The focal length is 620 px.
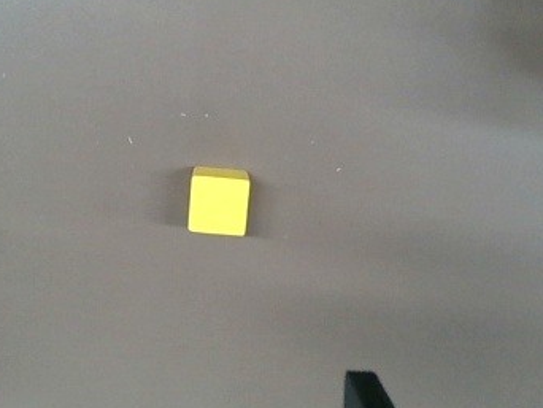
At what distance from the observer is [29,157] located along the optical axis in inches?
21.70

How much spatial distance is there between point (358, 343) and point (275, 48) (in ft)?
0.969

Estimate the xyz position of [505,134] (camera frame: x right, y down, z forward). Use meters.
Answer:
(0.212, -0.065, 0.580)

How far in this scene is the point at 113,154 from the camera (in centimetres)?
55.7

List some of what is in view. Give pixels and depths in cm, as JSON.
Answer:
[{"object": "block", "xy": [221, 202], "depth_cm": 52.7}]

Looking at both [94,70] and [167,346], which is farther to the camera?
[167,346]

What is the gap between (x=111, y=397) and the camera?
0.615 metres

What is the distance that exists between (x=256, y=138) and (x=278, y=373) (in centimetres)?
23.5

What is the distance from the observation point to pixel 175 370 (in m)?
0.613

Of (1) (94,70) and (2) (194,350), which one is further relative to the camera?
(2) (194,350)

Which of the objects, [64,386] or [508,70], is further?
[64,386]

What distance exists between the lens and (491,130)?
1.897 ft

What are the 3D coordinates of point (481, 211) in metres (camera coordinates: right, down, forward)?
(0.195, 0.006, 0.596)

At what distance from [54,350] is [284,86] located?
340 mm

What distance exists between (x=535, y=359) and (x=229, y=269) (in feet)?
1.029

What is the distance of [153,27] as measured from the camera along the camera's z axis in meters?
0.532

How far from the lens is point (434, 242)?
1.969 ft

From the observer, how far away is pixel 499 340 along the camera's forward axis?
2.064 ft
